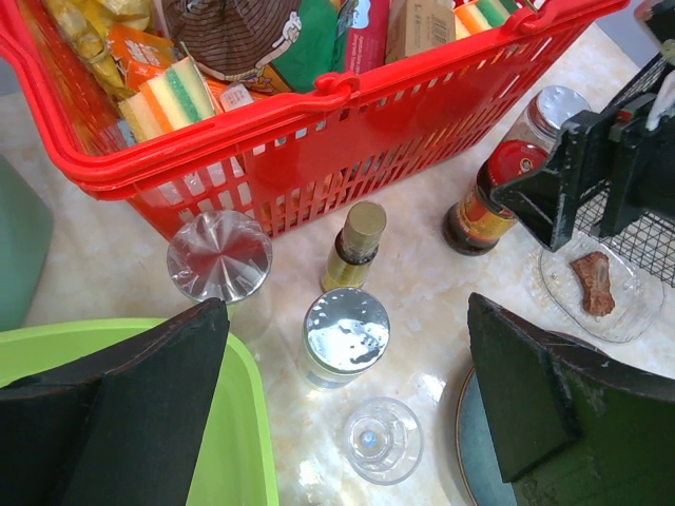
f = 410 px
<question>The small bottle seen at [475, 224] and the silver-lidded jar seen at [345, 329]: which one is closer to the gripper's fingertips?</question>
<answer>The silver-lidded jar.</answer>
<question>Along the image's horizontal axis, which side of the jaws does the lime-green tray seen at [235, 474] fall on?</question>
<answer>Left.</answer>
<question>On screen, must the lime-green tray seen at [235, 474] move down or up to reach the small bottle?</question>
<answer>Up.</answer>
